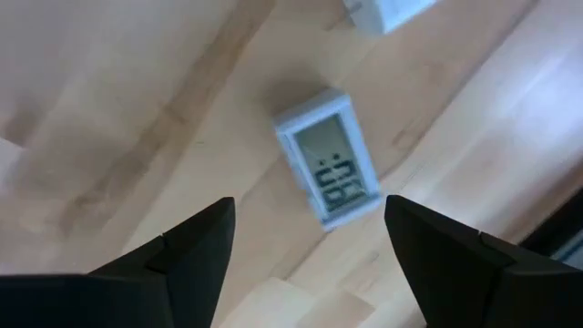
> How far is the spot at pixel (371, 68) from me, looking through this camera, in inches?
About 5.5 in.
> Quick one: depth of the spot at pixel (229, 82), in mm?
About 129 mm.
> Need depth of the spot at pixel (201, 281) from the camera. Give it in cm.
About 7.5 cm.
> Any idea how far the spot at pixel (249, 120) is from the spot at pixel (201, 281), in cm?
About 7.9 cm.
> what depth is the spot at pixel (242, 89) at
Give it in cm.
About 13.1 cm.
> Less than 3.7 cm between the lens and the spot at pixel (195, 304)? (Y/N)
N.
